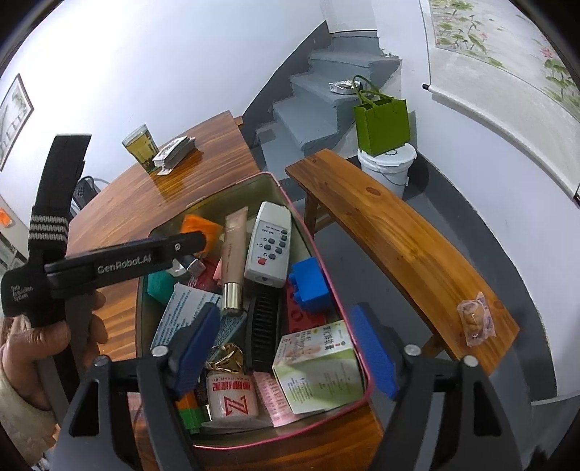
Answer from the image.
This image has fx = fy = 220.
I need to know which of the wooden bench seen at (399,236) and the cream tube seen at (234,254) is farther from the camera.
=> The wooden bench is deeper.
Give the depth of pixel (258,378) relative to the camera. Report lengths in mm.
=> Somewhere near 150 millimeters.
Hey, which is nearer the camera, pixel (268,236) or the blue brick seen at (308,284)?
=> The blue brick seen at (308,284) sits closer.
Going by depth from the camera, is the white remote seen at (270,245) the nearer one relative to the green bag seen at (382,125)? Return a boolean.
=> True
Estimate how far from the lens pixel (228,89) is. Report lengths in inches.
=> Roughly 58.0 inches.
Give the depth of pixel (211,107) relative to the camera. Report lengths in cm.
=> I'd say 155.4 centimeters.
